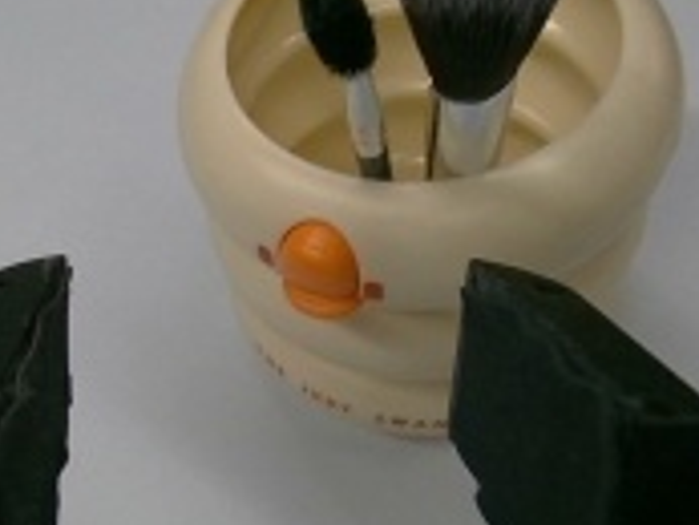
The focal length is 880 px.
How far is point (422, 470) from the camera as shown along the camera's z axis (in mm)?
232

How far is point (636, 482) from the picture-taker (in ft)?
0.247

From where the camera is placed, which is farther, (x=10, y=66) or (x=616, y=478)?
(x=10, y=66)

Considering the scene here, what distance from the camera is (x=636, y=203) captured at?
18.0cm

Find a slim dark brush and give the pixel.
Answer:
[341,26]

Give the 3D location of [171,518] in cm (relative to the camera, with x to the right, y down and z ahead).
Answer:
(-4.7, 6.8, 22.9)

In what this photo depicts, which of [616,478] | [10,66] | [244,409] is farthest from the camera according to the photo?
[10,66]

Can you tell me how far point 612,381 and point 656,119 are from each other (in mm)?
112

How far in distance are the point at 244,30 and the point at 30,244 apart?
4.94 inches

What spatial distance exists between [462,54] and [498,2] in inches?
0.43

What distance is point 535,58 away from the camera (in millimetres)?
228

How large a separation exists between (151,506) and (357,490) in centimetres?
5.5

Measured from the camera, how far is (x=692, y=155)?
283 millimetres

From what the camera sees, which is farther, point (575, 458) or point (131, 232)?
point (131, 232)

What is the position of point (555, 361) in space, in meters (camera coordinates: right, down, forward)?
(0.018, 0.009, 0.084)

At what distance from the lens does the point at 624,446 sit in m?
0.075

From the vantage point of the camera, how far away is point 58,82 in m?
0.319

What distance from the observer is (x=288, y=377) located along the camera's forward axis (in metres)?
0.228
